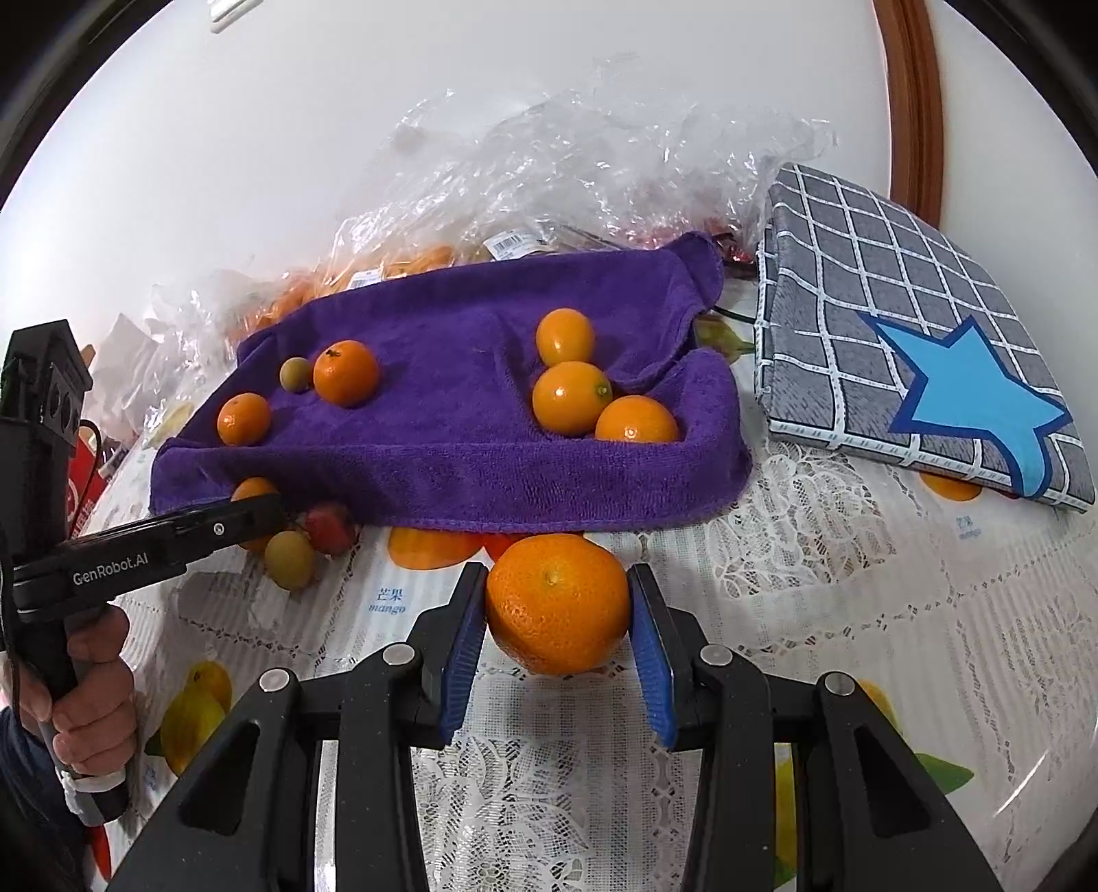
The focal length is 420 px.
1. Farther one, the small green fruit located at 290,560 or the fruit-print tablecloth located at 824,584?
The small green fruit.
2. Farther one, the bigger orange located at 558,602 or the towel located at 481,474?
The towel.
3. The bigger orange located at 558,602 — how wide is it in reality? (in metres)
0.04 metres.
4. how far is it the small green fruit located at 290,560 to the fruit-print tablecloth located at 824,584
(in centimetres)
21 centimetres.
